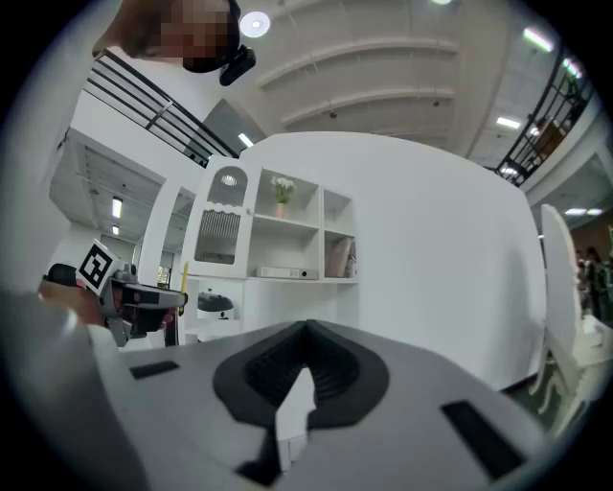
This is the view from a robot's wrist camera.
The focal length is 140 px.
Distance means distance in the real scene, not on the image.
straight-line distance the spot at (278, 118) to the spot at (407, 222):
510.3cm
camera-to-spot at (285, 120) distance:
375.8cm
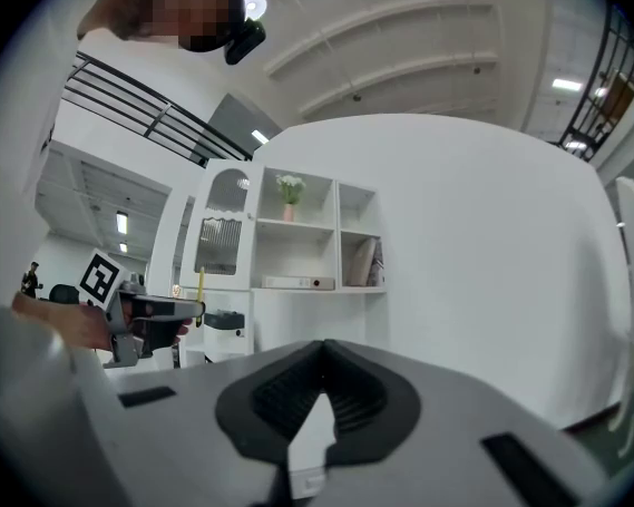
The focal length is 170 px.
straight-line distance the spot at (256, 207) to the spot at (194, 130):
280.2cm
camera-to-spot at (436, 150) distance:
97.5cm
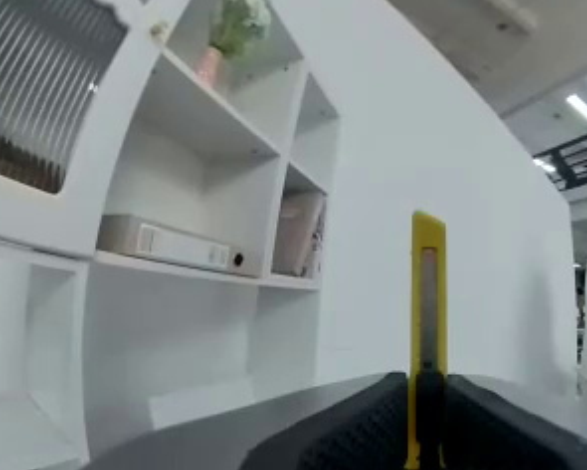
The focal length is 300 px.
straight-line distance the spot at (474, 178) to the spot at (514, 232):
45.0cm
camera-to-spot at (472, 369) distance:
119.1cm
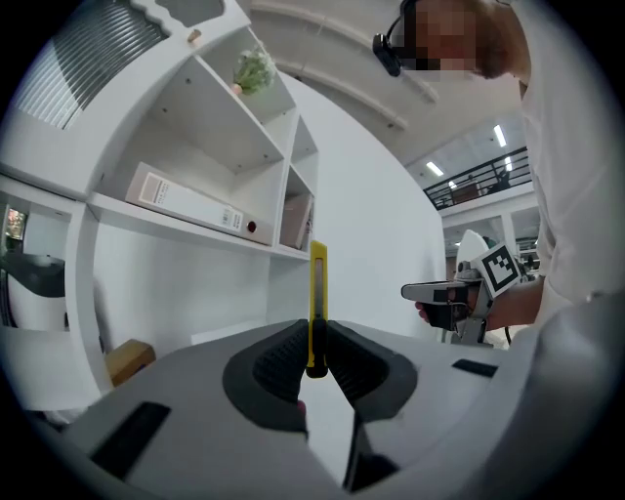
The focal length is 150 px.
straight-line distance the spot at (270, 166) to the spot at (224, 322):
66.0cm
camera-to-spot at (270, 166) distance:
46.4cm
